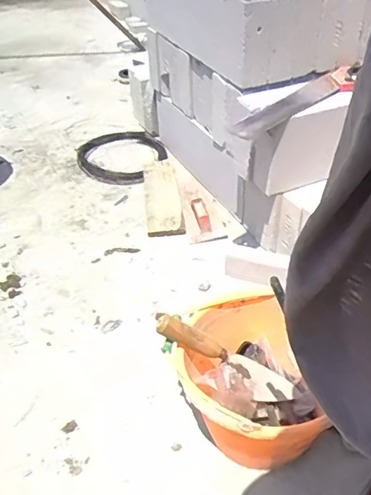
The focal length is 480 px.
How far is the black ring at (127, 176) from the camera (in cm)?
164.3
